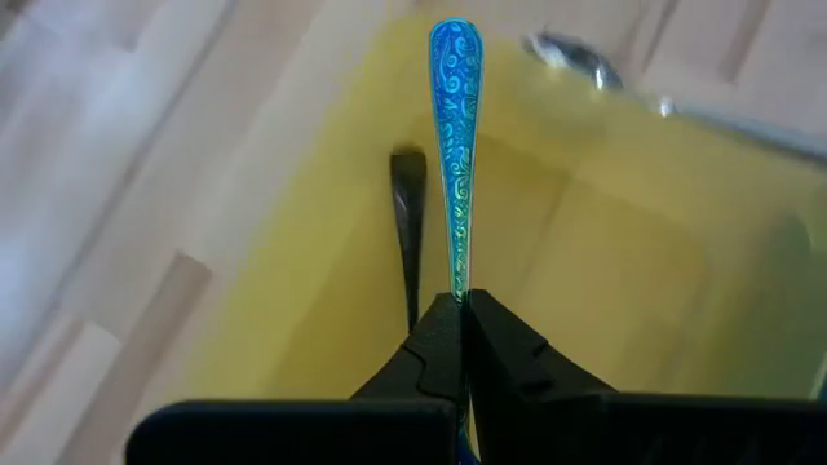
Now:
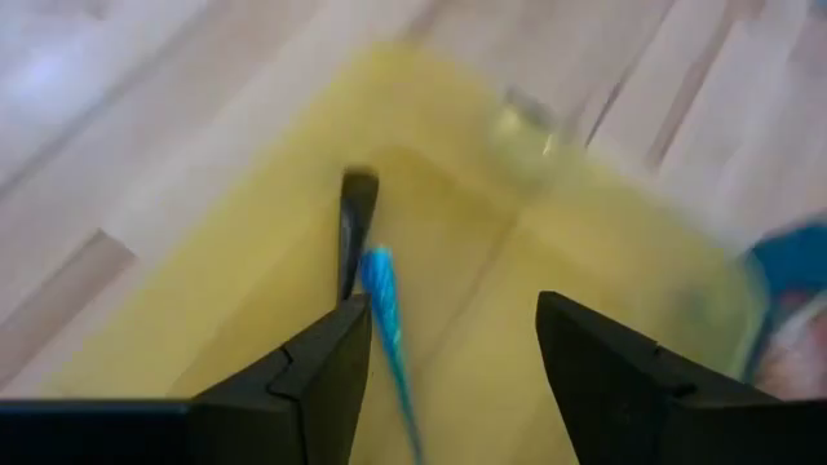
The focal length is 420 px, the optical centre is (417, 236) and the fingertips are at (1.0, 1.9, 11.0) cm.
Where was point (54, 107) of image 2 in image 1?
[126, 129]
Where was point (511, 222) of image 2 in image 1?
[565, 177]
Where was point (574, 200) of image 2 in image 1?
[631, 144]
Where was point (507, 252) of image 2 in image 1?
[565, 209]
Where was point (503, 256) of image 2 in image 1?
[561, 214]
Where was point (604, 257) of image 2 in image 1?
[672, 199]
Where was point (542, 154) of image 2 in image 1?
[589, 99]
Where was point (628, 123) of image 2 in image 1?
[689, 41]
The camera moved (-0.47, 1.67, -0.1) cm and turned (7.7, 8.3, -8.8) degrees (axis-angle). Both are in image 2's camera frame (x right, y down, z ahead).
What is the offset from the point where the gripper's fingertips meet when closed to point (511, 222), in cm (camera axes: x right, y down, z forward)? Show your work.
In image 1: (565, 177)
Lens distortion: small
With the camera's turn undone = (565, 177) rotated by (-7.7, -8.3, 8.8) degrees = (502, 253)
Disparity in y = 253 - 222 = 31 px
Pixels from centre = 253 - 236 = 17 px
Depth = (focal length · move down - pixels from centre · move ahead) / disparity = (420 · 1.67 - 17 · (-0.1)) / 31 = (701.4 - (-1.7)) / 31 = 703.1 / 31 = 22.7 cm
Right of the camera = (x - centre x) · depth / focal length = (511 - 417) · 22.7 / 420 = 5.1 cm
Down from the camera = (y - centre y) · depth / focal length = (222 - 236) · 22.7 / 420 = -0.8 cm
From the fingertips = (right, down, depth) - fingertips = (5.1, -0.8, 22.7) - (1.0, 1.9, 11.0) = (4.1, -2.7, 11.7) cm
Between the fingers? no
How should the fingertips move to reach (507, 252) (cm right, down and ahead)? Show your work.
In image 1: (565, 209)
Lens distortion: small
With the camera's turn undone = (565, 209) rotated by (-7.7, -8.3, 8.8) degrees = (498, 283)
Disparity in y = 283 - 252 = 31 px
Pixels from centre = 283 - 236 = 47 px
Depth = (focal length · move down - pixels from centre · move ahead) / disparity = (420 · 1.67 - 47 · (-0.1)) / 31 = (701.4 - (-4.7)) / 31 = 706.1 / 31 = 22.8 cm
Right of the camera = (x - centre x) · depth / focal length = (507 - 417) · 22.8 / 420 = 4.9 cm
Down from the camera = (y - centre y) · depth / focal length = (252 - 236) · 22.8 / 420 = 0.9 cm
From the fingertips = (right, down, depth) - fingertips = (4.9, 0.9, 22.8) - (1.0, 1.9, 11.0) = (3.9, -1.0, 11.8) cm
Between the fingers? no
